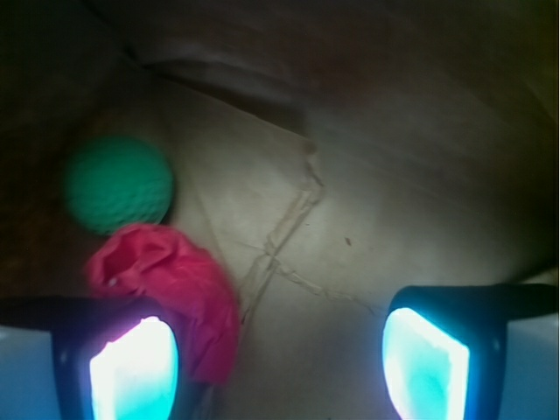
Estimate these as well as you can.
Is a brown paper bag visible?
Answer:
Yes.
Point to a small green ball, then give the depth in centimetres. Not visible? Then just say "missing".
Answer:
column 117, row 184, 10.3 cm
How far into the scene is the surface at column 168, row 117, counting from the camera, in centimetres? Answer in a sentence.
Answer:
Its depth is about 13.5 cm.
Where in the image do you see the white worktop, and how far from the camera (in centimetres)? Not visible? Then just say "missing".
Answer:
missing
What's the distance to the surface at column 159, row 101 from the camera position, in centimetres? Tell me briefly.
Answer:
Approximately 13.3 cm.
